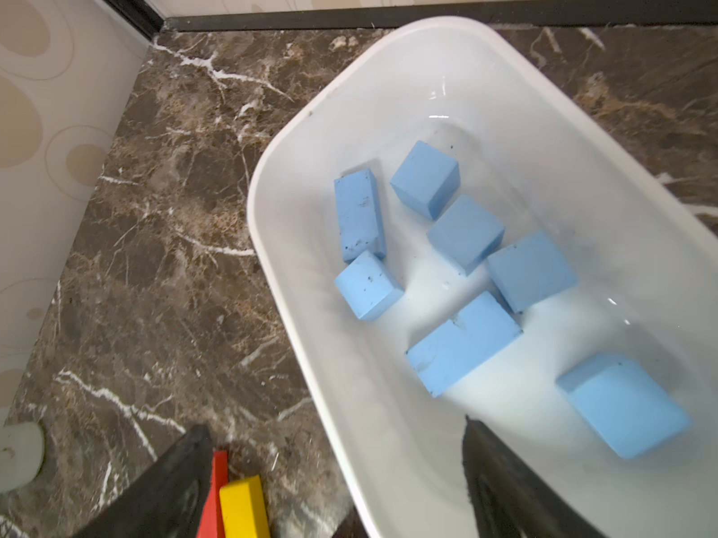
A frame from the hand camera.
> The glossy white plastic tub @ (513, 84) — depth? Round it.
0.15 m
> The surface at (134, 120) — depth? Round it.
0.37 m
> The surface at (199, 139) — depth? Round it.
0.32 m
